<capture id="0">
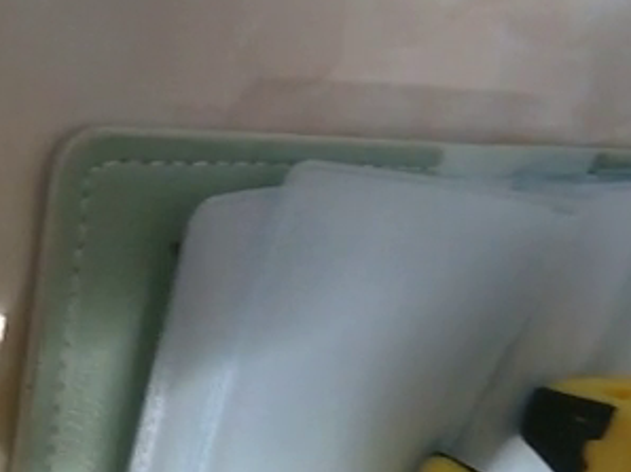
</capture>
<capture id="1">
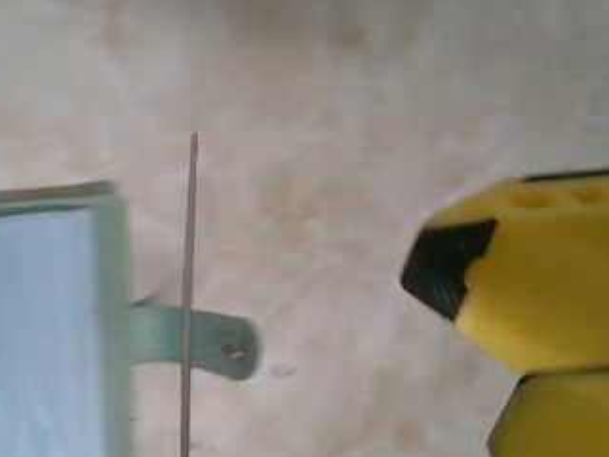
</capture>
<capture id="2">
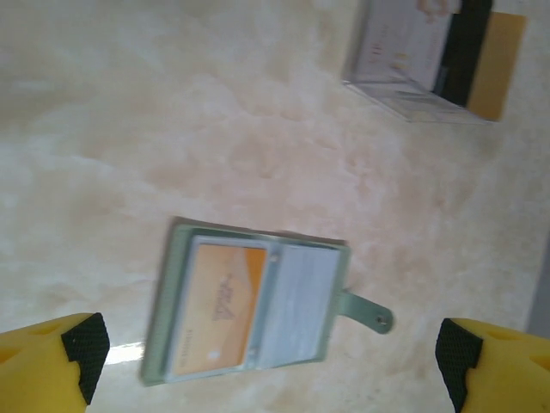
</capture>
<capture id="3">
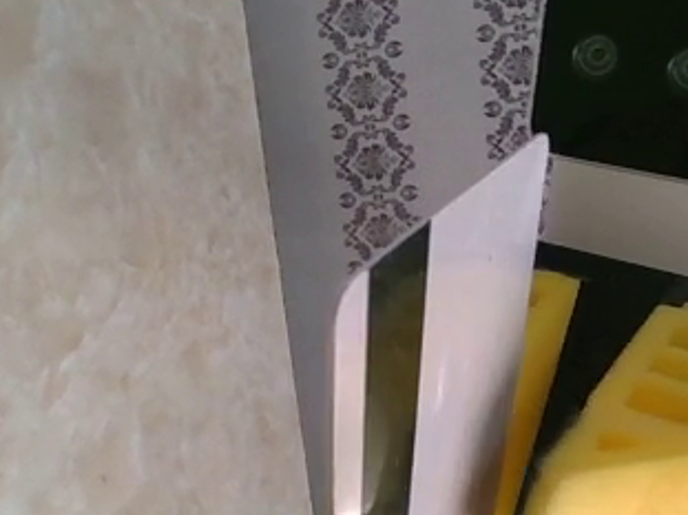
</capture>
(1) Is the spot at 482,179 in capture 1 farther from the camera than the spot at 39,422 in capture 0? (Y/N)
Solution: Y
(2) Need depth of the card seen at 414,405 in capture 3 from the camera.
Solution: 92 millimetres
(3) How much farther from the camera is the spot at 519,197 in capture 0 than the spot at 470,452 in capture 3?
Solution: 23 millimetres
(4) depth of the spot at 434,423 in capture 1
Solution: 436 millimetres
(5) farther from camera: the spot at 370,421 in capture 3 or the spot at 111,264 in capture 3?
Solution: the spot at 111,264 in capture 3
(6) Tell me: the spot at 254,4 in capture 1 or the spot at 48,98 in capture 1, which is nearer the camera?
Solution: the spot at 48,98 in capture 1
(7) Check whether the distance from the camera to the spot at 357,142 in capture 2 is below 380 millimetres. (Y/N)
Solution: Y
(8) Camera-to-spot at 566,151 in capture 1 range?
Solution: 535 millimetres
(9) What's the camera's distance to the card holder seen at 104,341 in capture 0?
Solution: 99 millimetres
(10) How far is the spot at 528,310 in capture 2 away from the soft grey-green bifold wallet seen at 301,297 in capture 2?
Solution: 555 millimetres
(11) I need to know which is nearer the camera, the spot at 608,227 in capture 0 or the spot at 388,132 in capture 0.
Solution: the spot at 388,132 in capture 0
